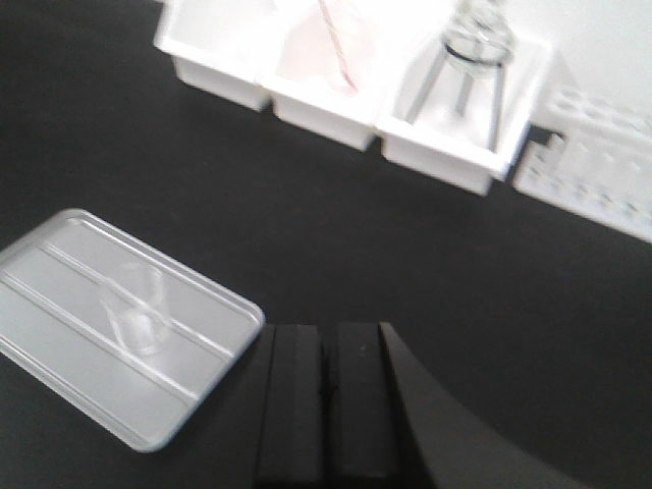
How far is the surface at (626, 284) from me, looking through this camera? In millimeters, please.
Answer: 523mm
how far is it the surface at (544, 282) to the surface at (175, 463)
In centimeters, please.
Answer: 37.7cm
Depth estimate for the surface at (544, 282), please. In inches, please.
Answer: 20.2in
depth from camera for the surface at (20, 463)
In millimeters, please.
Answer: 351mm
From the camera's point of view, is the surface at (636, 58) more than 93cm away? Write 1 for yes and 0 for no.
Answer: 0
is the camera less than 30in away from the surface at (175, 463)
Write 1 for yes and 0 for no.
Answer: 1
